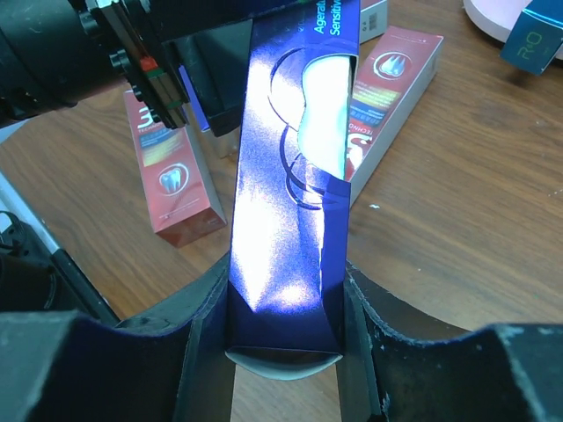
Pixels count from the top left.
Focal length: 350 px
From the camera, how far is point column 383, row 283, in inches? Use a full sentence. Relative to the camera, point column 383, row 283 sits at a depth of 11.1 in.
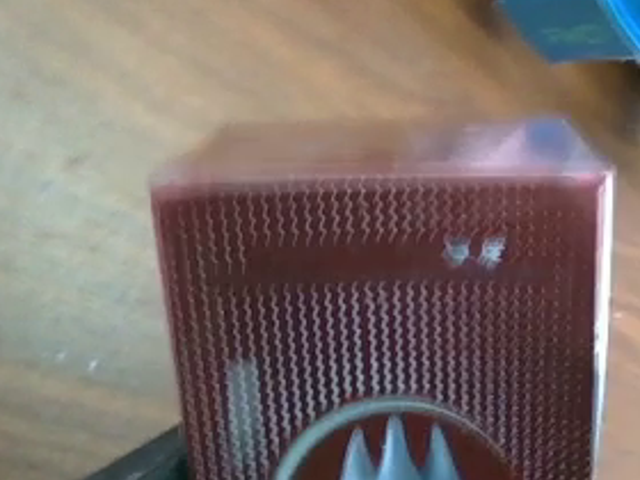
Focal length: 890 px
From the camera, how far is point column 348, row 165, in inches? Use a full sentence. Relative to the camera, point column 348, row 165 sits at a depth of 3.9 in.
